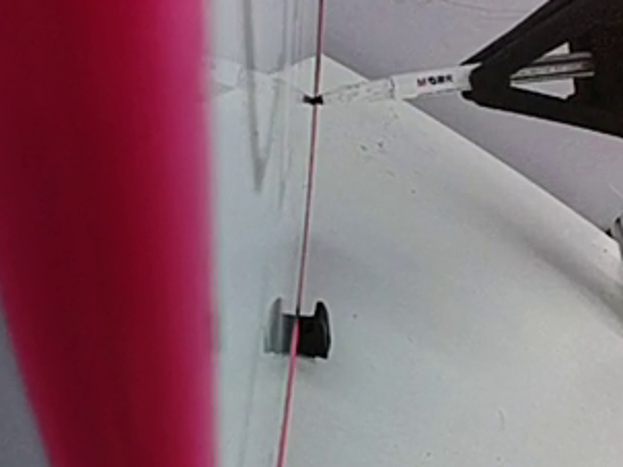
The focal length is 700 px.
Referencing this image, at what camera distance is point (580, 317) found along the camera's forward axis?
0.542 m

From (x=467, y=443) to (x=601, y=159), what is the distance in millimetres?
475

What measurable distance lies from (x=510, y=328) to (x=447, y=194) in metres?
0.147

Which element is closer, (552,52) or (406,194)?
(552,52)

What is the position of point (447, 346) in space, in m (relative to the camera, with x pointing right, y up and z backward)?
(0.085, -0.069, -0.428)

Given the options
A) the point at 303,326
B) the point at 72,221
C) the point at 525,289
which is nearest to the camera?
the point at 72,221

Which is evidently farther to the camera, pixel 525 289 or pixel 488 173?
pixel 488 173

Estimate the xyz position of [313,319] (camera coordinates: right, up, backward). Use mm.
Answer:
(1, -45, -365)

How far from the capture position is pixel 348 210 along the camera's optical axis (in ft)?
1.612

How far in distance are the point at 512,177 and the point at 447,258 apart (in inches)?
8.66

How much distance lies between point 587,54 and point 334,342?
0.202 m

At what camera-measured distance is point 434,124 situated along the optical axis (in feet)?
2.264

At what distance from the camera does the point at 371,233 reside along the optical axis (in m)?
0.482

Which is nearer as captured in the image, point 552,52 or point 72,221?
point 72,221

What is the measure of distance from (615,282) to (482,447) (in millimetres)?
331

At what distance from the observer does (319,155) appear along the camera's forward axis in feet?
1.747

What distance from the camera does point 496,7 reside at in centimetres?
69.1

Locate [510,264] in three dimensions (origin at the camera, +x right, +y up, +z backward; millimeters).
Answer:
(160, -22, -547)

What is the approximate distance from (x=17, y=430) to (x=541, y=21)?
26.8 cm

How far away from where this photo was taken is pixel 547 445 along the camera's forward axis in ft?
1.320

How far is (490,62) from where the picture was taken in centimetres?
27.0

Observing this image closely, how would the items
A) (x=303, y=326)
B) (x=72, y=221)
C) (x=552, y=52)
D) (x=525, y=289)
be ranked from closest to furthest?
(x=72, y=221)
(x=552, y=52)
(x=303, y=326)
(x=525, y=289)

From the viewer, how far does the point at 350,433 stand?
1.109 ft
